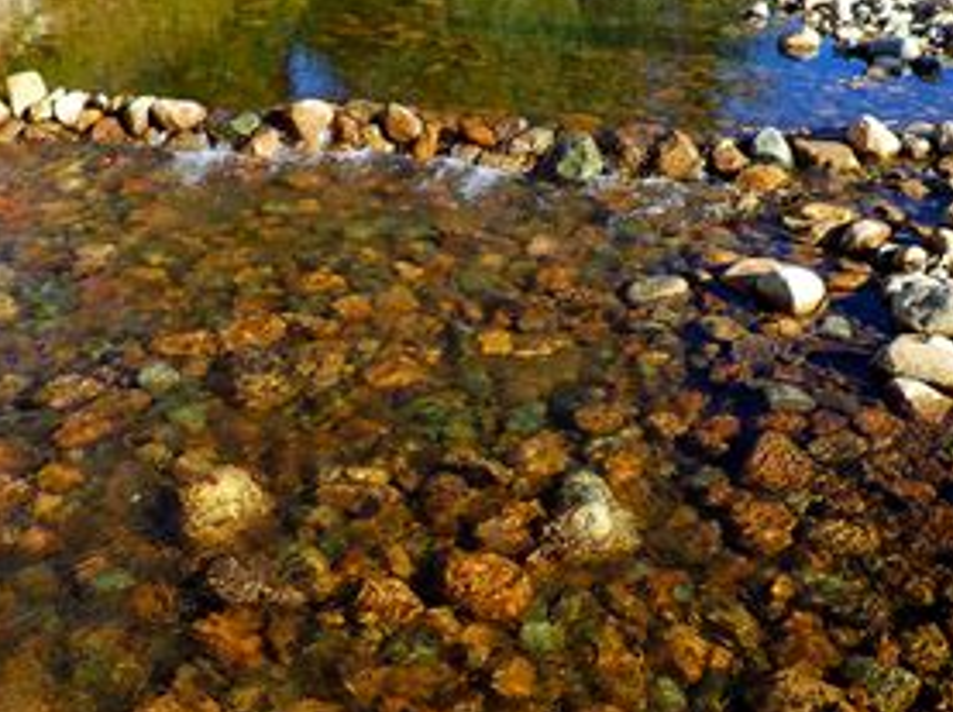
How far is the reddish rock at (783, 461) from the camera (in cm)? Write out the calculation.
Edge pixels: (742, 466), (815, 466)
Actual size ≈ 26.1 cm
Size in pixels = 815 - 742 = 73 px
Focal length ≈ 1160 px
Distance from the camera = focal length × actual size / size in pixels = 1160 × 26.1 / 73 = 414.7 cm
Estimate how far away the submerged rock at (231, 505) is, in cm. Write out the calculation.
Edge pixels: (178, 505), (272, 505)
Actual size ≈ 32.1 cm
Size in pixels = 272 - 178 = 94 px
Distance from the camera = focal length × actual size / size in pixels = 1160 × 32.1 / 94 = 396.1 cm
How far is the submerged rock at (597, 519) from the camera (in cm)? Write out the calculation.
Edge pixels: (544, 531), (638, 531)
Actual size ≈ 31.2 cm
Size in pixels = 638 - 544 = 94 px
Distance from the camera = focal length × actual size / size in pixels = 1160 × 31.2 / 94 = 385.0 cm
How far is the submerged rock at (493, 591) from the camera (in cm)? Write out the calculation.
Edge pixels: (442, 586), (533, 586)
Actual size ≈ 28.3 cm
Size in pixels = 533 - 442 = 91 px
Distance from the camera = focal length × actual size / size in pixels = 1160 × 28.3 / 91 = 360.7 cm
